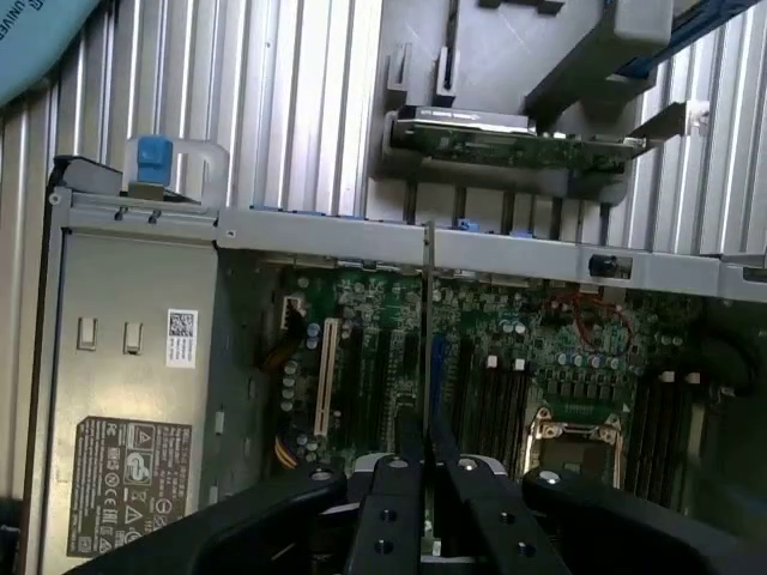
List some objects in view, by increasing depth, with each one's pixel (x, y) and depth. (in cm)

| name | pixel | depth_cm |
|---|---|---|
| open metal server chassis | [110, 260] | 20.3 |
| light blue plastic object | [155, 153] | 20.6 |
| black memory slot | [466, 350] | 35.6 |
| black memory slot | [351, 375] | 35.8 |
| black memory slot | [380, 371] | 35.9 |
| black memory slot | [489, 389] | 36.2 |
| black memory slot | [519, 382] | 36.2 |
| black memory slot | [684, 397] | 36.7 |
| black memory slot | [639, 422] | 36.9 |

